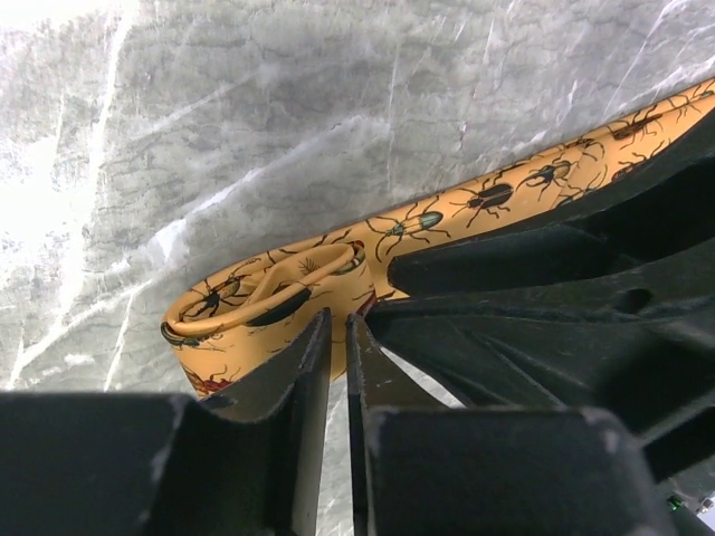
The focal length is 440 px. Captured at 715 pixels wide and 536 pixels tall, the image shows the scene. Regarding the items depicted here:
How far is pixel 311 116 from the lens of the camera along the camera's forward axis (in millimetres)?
154

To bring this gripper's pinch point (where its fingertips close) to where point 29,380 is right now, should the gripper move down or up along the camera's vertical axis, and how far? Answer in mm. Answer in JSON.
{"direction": "down", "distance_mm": 22}

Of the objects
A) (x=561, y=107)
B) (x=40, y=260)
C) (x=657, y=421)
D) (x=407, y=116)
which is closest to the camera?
(x=657, y=421)

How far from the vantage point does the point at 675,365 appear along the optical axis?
108mm

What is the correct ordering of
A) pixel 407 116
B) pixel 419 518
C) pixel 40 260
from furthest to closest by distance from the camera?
pixel 407 116, pixel 40 260, pixel 419 518

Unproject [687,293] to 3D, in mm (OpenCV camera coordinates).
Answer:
(71, 5, 93)

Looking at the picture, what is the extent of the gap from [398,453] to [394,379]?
0.06 m

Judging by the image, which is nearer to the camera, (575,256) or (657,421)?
(657,421)

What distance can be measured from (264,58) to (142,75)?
0.04m

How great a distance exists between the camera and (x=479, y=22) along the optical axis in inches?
6.39

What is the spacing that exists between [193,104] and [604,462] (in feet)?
0.47

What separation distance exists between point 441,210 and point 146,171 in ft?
0.36

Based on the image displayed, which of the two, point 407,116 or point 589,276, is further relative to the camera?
point 407,116

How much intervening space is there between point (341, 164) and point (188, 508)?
139 millimetres

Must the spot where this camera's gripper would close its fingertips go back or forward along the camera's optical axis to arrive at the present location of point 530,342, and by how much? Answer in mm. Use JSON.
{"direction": "back", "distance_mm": 26}

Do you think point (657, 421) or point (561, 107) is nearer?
point (657, 421)

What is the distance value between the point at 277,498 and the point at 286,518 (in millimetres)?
11

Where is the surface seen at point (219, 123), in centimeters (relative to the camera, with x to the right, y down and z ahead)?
(-4.5, -4.8, 14.3)

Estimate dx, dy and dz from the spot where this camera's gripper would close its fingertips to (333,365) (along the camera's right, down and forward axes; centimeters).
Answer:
(-0.2, 1.6, 0.7)

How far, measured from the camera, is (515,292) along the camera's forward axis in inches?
4.87

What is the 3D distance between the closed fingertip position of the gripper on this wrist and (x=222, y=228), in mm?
55

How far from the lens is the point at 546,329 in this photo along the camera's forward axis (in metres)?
0.12

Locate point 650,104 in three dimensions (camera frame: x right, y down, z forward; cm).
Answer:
(14.6, -8.2, 21.3)

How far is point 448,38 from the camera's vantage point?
0.526 feet

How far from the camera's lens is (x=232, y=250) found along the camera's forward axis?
16.4cm

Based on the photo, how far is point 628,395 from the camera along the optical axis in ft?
0.39

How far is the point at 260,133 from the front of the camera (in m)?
0.15
